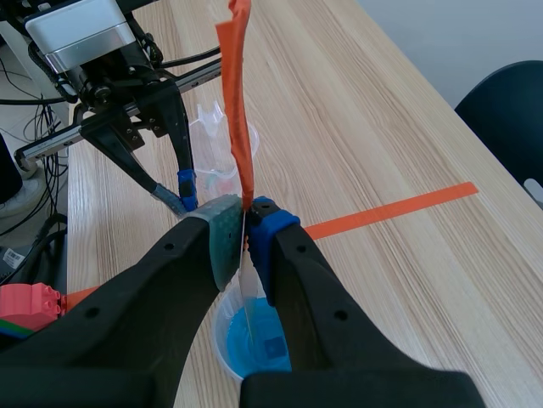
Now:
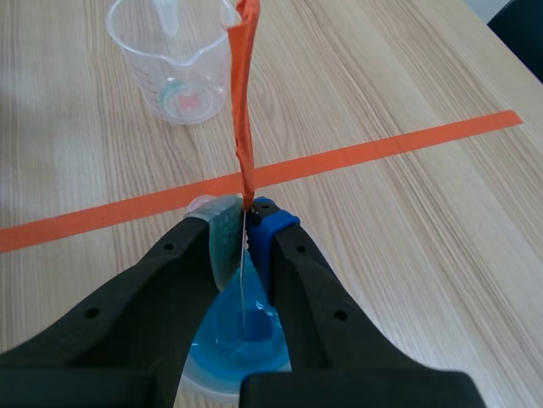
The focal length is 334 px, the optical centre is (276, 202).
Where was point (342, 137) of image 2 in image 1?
[337, 209]
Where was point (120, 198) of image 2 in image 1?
hidden
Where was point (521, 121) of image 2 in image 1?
[477, 191]
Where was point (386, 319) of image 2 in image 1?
hidden
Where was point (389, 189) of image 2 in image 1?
[372, 248]
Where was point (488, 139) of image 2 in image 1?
[450, 207]
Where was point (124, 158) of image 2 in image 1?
hidden
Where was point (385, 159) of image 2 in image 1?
[369, 225]
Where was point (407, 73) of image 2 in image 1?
[388, 155]
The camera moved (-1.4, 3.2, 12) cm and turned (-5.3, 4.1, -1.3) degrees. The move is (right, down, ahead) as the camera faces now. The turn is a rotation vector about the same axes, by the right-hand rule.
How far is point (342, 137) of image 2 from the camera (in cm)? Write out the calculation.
In image 1: (337, 209)
Lens distortion: small
Corrected for the turn = (337, 209) rotated by (5.3, -4.1, 1.3) degrees = (313, 179)
Shift in y = 179 - 137 = 42 px
Pixels from centre = 179 - 202 = -23 px
Depth = (focal length * move down - pixels from centre * move ahead) / shift = (334 * 3.2 - (-23) * 12) / 42 = (1068.8 - (-276)) / 42 = 1344.8 / 42 = 32.0 cm
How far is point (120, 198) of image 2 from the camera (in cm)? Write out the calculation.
In image 1: hidden, so can't triangulate
Estimated depth: about 26.9 cm
